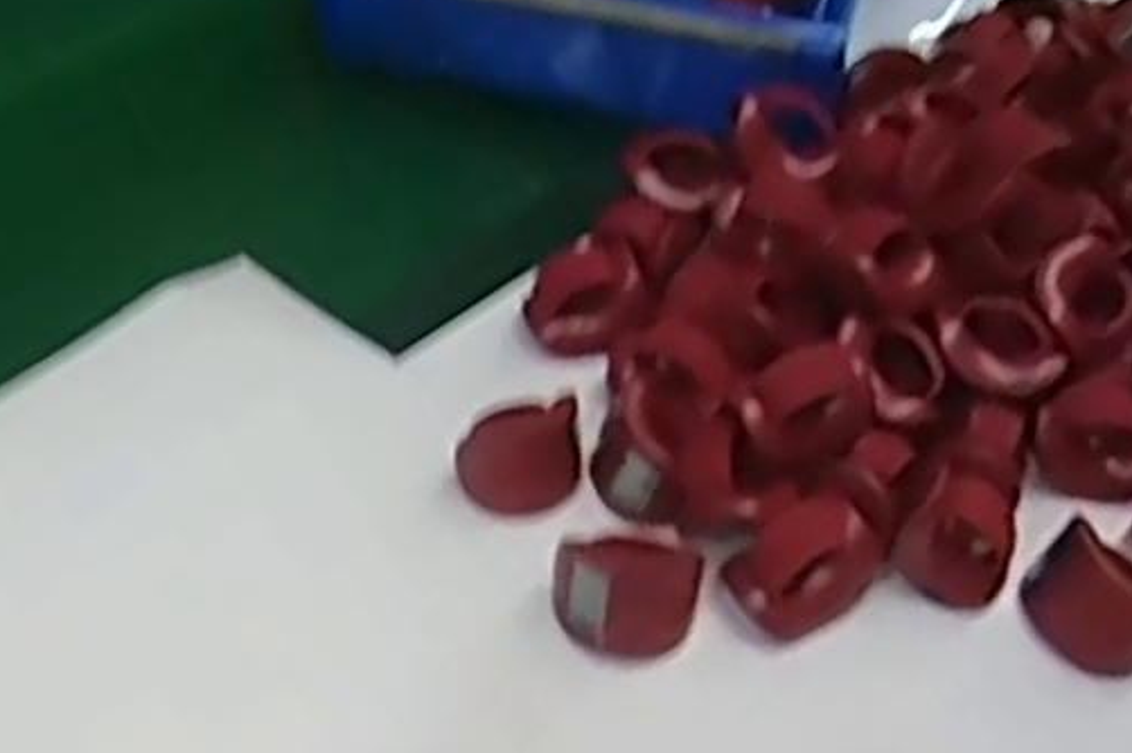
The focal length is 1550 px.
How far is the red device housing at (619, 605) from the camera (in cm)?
42.5
